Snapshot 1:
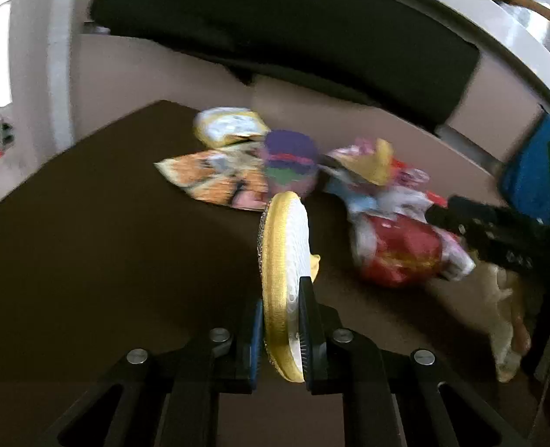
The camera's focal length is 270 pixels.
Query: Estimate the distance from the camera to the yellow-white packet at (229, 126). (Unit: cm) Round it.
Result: 34 centimeters
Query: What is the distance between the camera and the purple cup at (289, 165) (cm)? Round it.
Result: 28 centimeters
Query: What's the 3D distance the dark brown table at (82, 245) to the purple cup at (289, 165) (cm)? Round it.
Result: 22 centimeters
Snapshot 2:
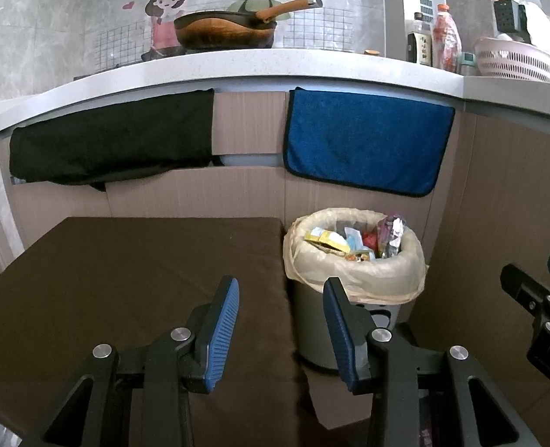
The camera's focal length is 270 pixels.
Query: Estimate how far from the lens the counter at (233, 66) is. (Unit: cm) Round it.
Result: 43 centimeters
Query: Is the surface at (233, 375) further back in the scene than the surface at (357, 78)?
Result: no
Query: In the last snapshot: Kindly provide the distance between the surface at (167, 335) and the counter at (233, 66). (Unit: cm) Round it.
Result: 48 centimeters
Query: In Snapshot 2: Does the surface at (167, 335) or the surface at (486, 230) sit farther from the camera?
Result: the surface at (486, 230)
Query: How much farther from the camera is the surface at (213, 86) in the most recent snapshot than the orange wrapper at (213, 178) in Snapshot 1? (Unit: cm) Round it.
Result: 23 centimeters
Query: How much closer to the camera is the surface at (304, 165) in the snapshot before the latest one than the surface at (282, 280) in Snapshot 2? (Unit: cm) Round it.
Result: 12 centimeters
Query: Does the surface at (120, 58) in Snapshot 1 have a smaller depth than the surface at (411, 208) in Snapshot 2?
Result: yes
